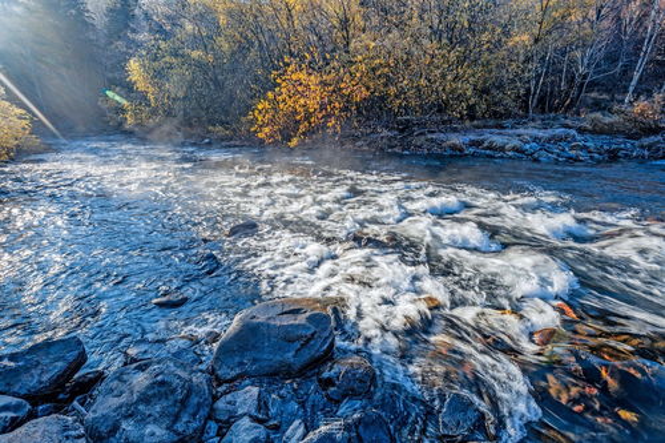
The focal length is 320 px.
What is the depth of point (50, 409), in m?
2.845
